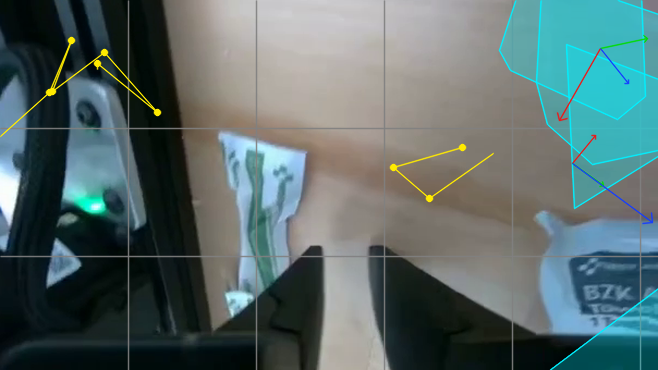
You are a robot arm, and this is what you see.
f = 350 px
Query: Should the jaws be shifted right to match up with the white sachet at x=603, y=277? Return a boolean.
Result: True
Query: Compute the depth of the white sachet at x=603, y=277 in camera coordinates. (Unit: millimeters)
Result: 80 mm.
